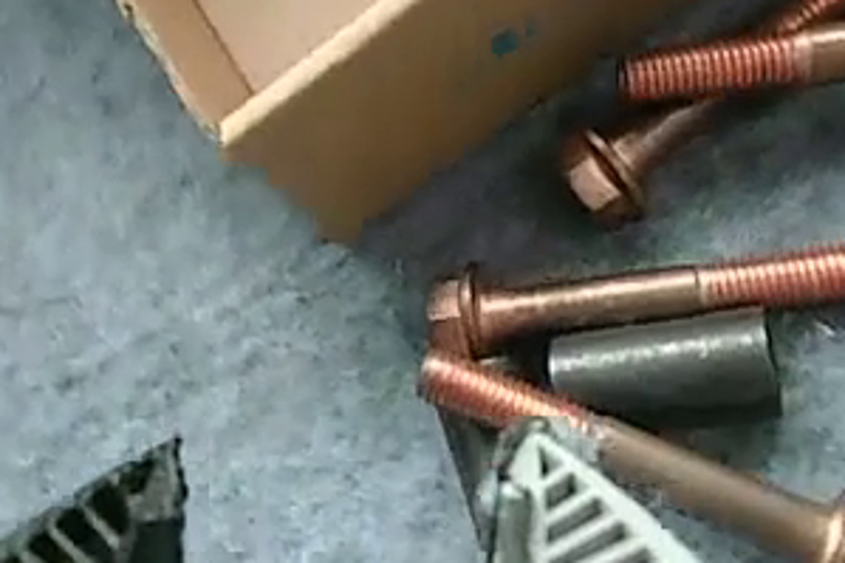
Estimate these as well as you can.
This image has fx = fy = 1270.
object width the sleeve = 15 millimetres
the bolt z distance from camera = 196 millimetres
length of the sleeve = 34 millimetres
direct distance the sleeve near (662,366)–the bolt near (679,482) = 18 millimetres
